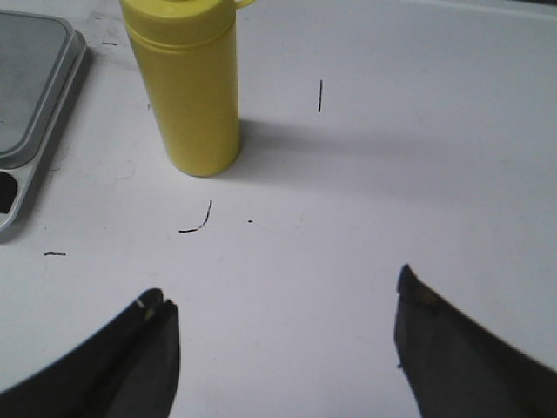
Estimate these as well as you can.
Q: Align with the bottle near [183, 39]: left or right? Reply in plain English.
A: left
Q: Tell me the distance from the viewpoint to the scale near [43, 50]. Use centimetres. Reply in plain English.
A: Looks like 36.2 cm.
Q: Where does the scale near [43, 50] sit, left or right, with respect to the gripper? Reply in plain English.
A: Pretty sure it's left.
